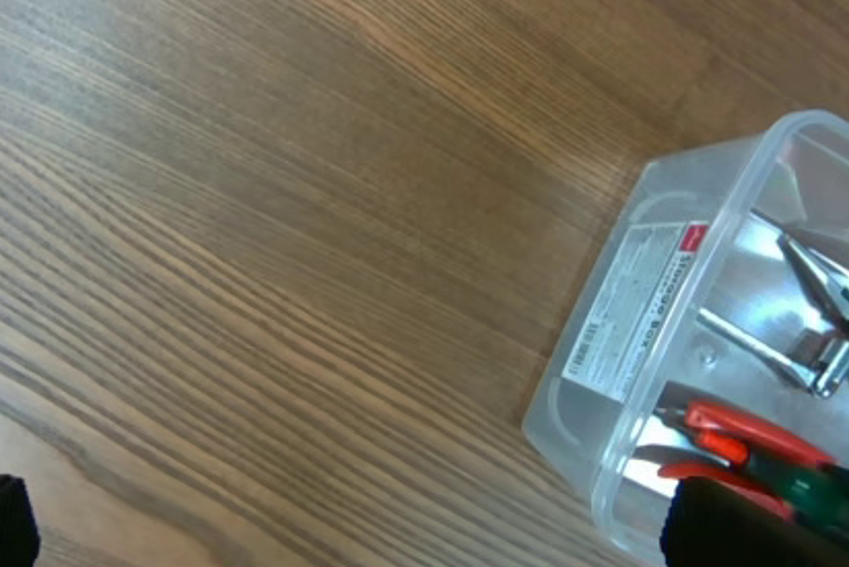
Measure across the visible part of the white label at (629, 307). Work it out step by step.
Real size: about 7.9 cm
Edges: (589, 389), (670, 224)
Apparent size = sqrt((670 - 589)^2 + (389 - 224)^2) = 184 px
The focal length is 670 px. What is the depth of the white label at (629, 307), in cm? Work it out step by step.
Distance = focal length * real size / apparent size = 670 * 7.9 / 184 = 28.8 cm
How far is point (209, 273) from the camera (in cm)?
31.2
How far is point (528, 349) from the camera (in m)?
0.343
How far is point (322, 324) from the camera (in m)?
0.324
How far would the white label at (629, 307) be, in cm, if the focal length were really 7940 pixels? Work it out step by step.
Distance = focal length * real size / apparent size = 7940 * 7.9 / 184 = 340.9 cm
